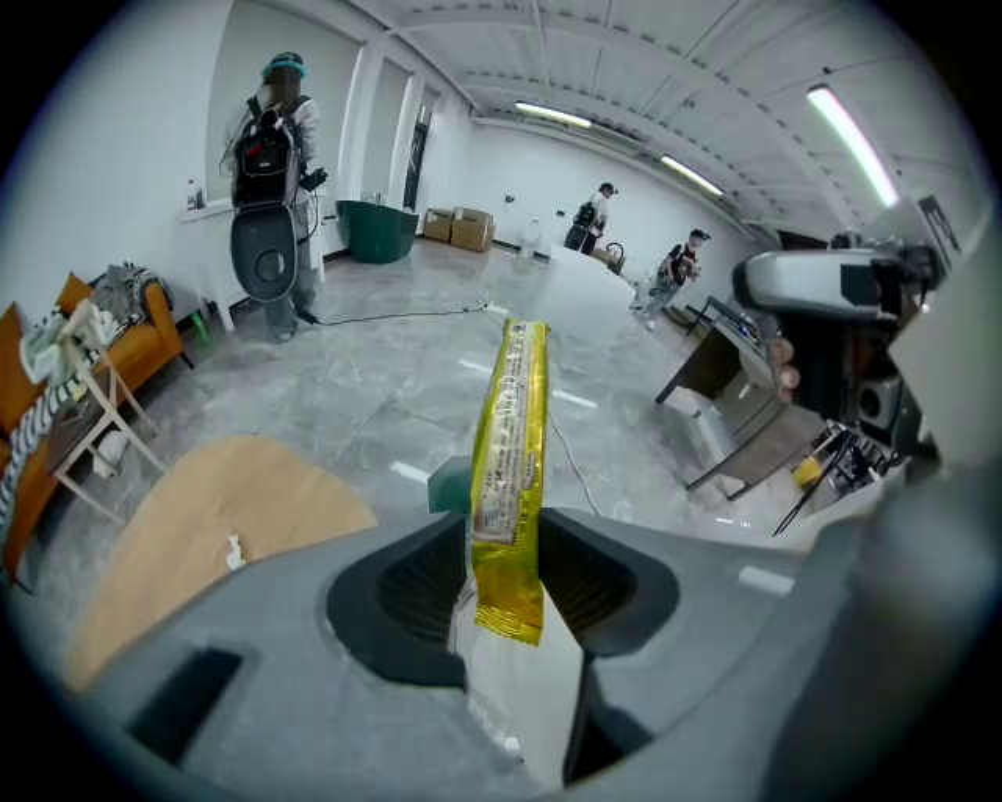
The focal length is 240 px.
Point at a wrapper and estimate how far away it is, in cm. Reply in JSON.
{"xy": [512, 455], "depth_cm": 11.6}
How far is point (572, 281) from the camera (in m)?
1.74
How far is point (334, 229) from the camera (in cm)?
197.6
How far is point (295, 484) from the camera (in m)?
0.29
